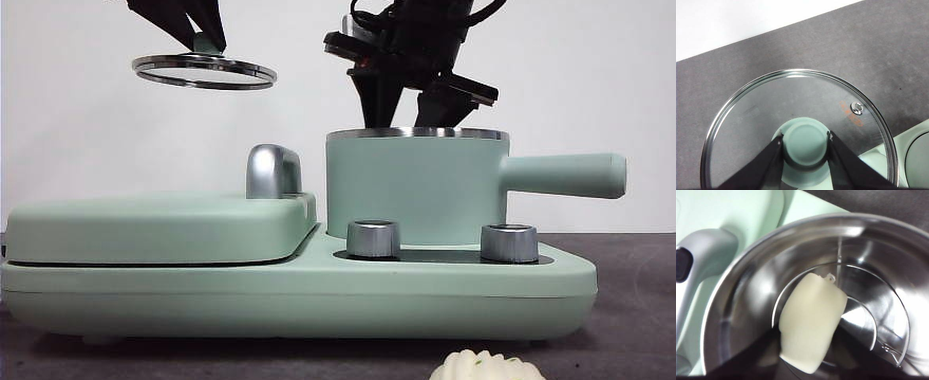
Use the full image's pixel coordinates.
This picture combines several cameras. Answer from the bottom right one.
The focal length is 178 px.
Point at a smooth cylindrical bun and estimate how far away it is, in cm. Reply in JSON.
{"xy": [812, 316], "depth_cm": 10.3}
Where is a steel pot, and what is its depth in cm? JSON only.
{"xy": [735, 308], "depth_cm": 11.4}
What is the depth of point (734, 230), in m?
0.148
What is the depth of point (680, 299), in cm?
12.2
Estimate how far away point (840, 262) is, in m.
0.147
